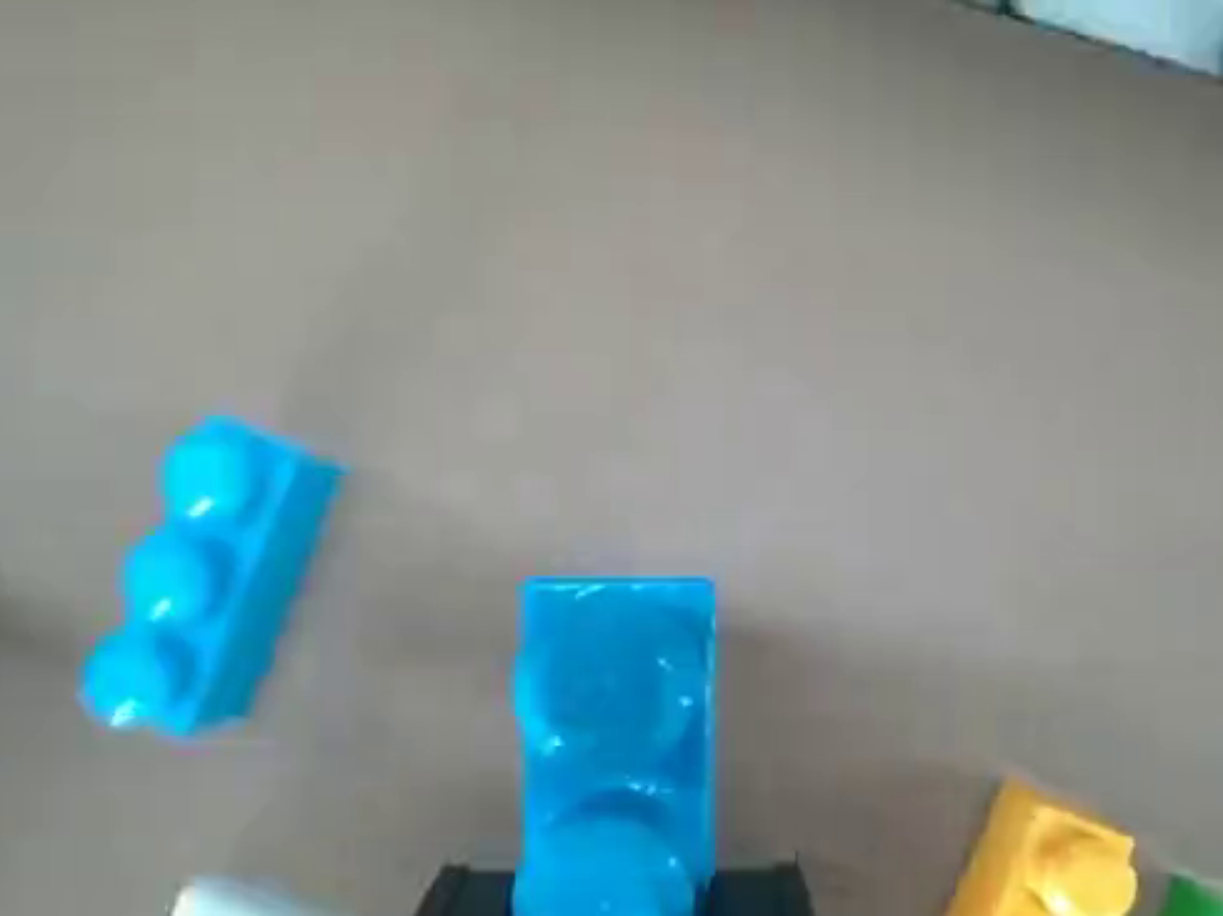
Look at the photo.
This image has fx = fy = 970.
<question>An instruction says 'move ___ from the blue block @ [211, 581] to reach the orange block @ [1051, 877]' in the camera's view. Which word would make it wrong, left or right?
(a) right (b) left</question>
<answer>b</answer>
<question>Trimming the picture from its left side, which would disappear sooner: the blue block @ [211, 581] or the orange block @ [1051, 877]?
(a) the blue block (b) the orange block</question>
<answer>a</answer>
